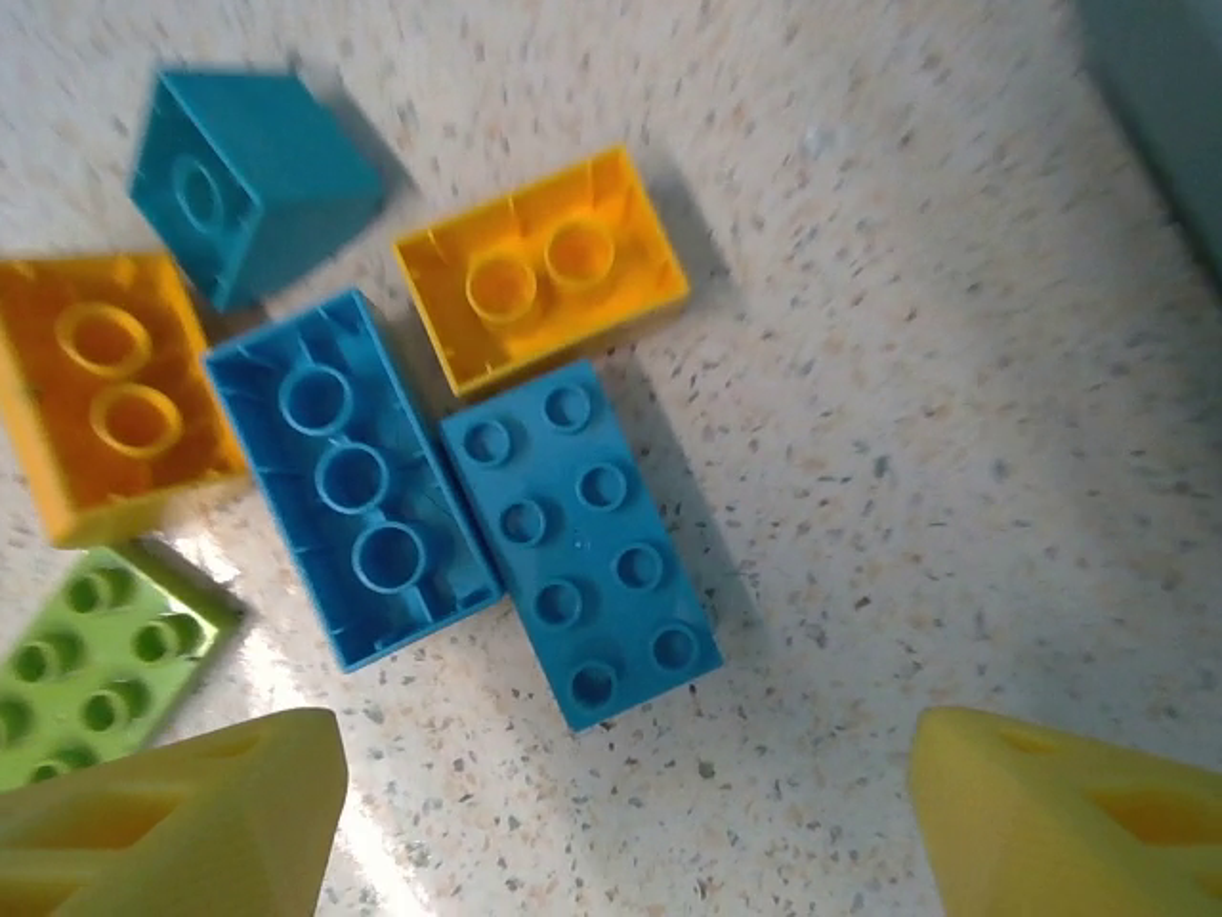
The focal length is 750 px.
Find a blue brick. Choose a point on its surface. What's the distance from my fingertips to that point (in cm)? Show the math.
Where the fingertips would meet: pixel (624, 744), depth ≈ 9.3 cm
Blue brick: pixel (252, 186), depth ≈ 12.9 cm
Forward = object depth - fingertip depth = 12.9 - 9.3 = 3.6 cm
Right of the fingertips ≈ -6.4 cm
Down from the fingertips ≈ -8.3 cm
Distance = sqrt(forward^2 + right^2 + down^2) = sqrt(3.6^2 + (-6.4)^2 + (-8.3)^2) = 11.1 cm
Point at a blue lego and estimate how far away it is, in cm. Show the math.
Position in the image: (579, 543)
Edge pixels: (510, 389), (649, 698)
Size in the image = sqrt((649 - 510)^2 + (698 - 389)^2) = 339 px
Physical size ≈ 6.3 cm
Distance = focal length * physical size / size in the image = 750 * 6.3 / 339 = 13.9 cm
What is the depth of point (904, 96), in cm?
16.6
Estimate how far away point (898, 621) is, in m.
0.159
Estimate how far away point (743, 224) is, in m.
0.163
